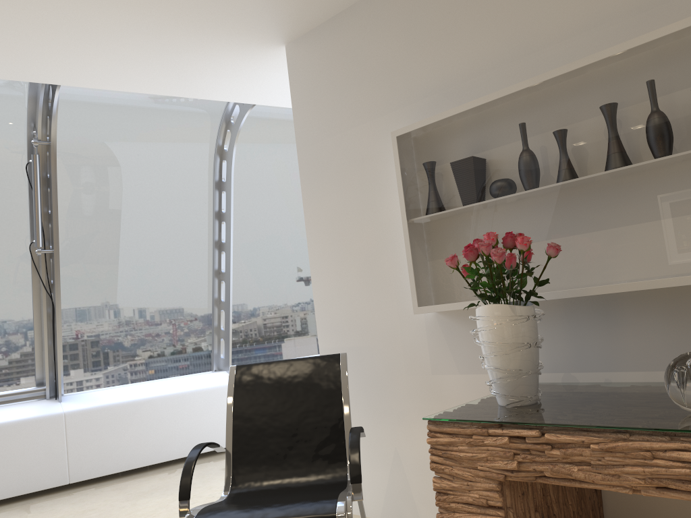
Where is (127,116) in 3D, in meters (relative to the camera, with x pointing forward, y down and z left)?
(5.18, -1.24, 1.88)

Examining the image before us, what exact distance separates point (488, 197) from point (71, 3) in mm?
2335

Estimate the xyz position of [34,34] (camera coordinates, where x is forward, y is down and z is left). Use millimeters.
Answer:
(3333, -1253, 1735)

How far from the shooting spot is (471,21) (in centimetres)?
288

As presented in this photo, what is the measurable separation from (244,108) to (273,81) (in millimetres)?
1001

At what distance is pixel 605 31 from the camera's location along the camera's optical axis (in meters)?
2.44

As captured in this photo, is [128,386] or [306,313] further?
[306,313]

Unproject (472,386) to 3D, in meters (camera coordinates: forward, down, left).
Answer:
(2.91, 0.62, -0.61)

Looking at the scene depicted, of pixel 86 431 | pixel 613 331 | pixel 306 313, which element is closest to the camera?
pixel 613 331

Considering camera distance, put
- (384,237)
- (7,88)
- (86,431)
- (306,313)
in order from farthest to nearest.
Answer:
(306,313) → (86,431) → (7,88) → (384,237)

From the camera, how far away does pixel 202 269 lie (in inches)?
233

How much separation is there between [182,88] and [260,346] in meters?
3.03

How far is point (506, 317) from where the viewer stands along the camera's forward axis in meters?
2.12

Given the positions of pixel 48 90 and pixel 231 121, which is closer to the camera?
pixel 48 90

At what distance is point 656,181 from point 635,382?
80 centimetres

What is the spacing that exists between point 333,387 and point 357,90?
165cm

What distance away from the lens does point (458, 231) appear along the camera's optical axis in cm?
275

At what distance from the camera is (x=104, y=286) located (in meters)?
5.45

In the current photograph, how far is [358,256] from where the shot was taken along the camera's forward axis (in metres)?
3.42

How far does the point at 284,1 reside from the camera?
3.30 metres

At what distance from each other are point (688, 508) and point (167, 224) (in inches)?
186

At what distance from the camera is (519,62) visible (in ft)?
8.88
